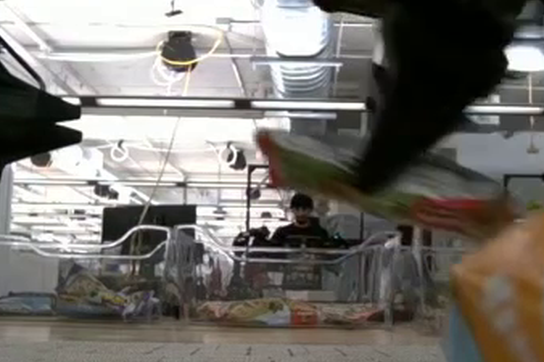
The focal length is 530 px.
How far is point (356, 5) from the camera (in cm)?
28.7
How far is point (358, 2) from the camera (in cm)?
28.4
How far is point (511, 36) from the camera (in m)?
0.233
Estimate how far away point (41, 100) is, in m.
0.434
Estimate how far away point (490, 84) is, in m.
0.232
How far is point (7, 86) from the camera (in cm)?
42.4
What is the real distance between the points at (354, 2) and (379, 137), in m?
0.092
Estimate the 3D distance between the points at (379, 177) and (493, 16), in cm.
8.4
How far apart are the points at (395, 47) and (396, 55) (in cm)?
0.4
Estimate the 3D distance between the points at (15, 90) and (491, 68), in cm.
37.8
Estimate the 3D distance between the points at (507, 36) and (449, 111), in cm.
3.9
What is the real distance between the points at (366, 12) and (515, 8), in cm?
8.1
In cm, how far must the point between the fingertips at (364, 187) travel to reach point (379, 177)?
1.2
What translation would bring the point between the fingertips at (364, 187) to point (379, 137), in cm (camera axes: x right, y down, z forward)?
0.5, -2.2, -1.2
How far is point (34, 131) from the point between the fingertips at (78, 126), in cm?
4.2
